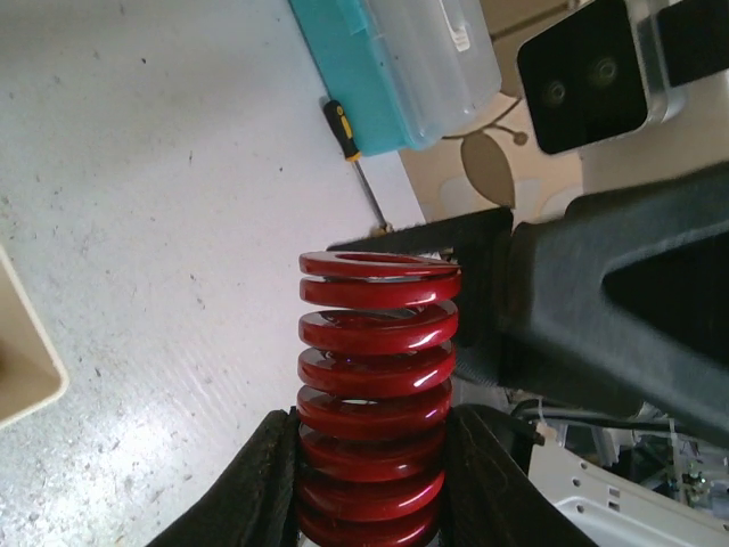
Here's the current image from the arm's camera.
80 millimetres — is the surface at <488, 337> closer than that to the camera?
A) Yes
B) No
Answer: B)
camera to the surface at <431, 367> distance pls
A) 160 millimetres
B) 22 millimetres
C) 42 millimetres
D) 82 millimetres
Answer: D)
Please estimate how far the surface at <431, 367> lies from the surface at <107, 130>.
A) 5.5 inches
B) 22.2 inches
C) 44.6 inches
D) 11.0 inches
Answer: D)
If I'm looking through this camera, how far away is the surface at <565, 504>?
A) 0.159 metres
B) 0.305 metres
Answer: B)
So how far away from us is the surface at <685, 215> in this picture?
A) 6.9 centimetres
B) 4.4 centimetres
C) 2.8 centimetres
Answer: A)
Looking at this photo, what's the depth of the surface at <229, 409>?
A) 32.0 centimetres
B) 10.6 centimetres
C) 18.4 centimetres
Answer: A)
